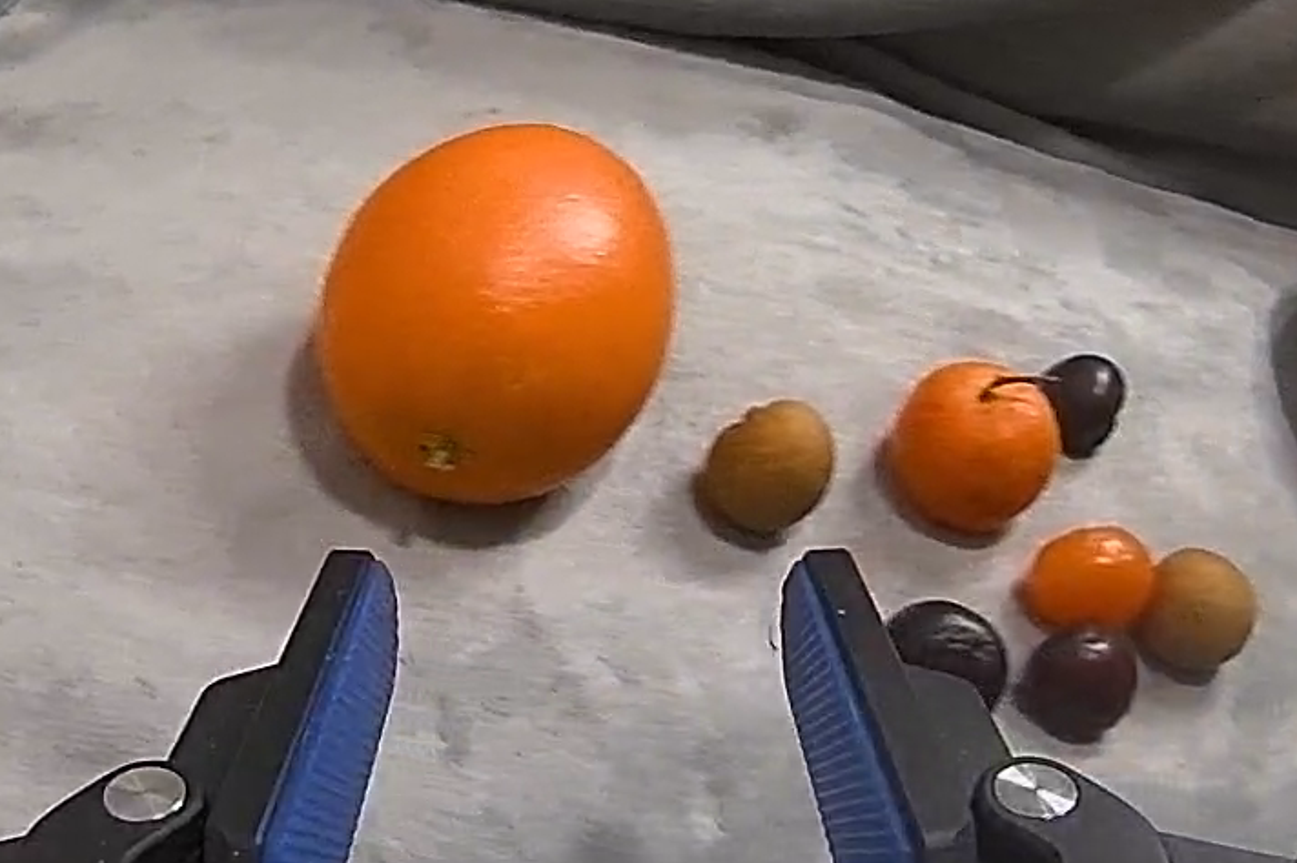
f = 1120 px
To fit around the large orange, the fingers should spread 2.4 inches.
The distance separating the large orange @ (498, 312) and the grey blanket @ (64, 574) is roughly 3.4 inches.
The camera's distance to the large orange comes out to 7.0 inches.
